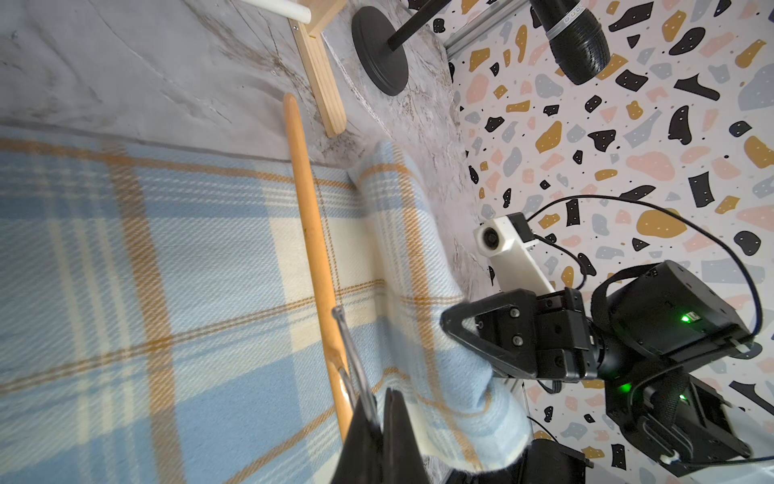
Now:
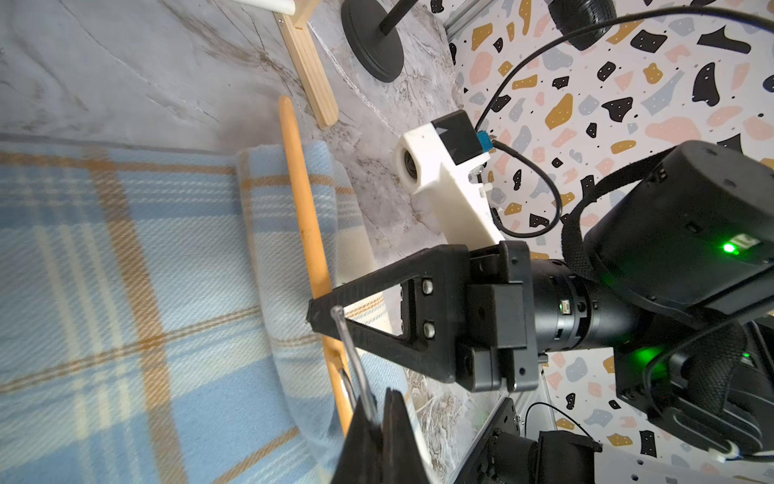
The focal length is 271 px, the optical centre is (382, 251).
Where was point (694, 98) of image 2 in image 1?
[670, 136]
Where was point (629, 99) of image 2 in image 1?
[612, 132]
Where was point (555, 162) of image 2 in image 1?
[543, 184]
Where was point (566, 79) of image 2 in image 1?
[556, 107]
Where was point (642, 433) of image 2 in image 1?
[614, 447]
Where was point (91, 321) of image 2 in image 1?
[99, 320]
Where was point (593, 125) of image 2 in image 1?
[579, 152]
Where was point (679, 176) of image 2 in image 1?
moved
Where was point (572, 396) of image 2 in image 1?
[550, 409]
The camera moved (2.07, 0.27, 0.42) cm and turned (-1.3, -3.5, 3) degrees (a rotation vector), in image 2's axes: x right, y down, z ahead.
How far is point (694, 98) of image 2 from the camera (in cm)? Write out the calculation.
In image 1: (670, 136)
Lens distortion: small, but non-square pixels can throw off triangulation
Estimated depth ≈ 43.7 cm
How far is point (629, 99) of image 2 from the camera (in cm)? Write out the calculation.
In image 1: (612, 132)
Lens distortion: small, but non-square pixels can throw off triangulation
Estimated depth ≈ 48.5 cm
